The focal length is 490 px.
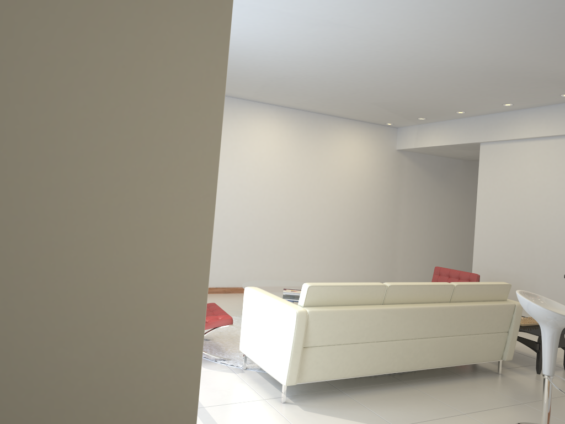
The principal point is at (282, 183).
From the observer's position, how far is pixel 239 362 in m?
4.57

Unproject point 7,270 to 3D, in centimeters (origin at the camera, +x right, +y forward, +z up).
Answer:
(-79, 141, -25)

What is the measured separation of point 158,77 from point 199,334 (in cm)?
88

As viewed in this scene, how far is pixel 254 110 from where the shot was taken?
8169mm

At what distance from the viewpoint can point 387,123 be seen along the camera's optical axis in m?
9.24

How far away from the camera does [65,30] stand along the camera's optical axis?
1.48 meters

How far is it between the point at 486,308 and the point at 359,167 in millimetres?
4864

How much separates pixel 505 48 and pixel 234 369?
13.0ft

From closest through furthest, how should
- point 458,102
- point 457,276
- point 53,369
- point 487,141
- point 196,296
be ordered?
point 53,369
point 196,296
point 457,276
point 458,102
point 487,141

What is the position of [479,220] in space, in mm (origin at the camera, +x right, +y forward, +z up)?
(3147, 7814, -598)

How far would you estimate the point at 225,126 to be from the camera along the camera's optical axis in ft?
26.0

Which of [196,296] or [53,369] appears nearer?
[53,369]

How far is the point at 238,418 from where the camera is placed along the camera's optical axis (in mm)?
3416

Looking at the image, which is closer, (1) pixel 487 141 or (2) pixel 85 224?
(2) pixel 85 224

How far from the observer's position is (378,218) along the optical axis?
938 cm

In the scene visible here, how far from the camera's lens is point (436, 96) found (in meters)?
6.85

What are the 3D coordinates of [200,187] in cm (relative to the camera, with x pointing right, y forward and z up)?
(-28, 168, -1)

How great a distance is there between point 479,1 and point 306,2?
1353 millimetres

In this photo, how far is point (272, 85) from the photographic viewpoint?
701 cm

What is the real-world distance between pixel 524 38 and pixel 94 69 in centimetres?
416

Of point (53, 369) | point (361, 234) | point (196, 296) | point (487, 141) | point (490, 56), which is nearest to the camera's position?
point (53, 369)

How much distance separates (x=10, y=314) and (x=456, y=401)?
375cm
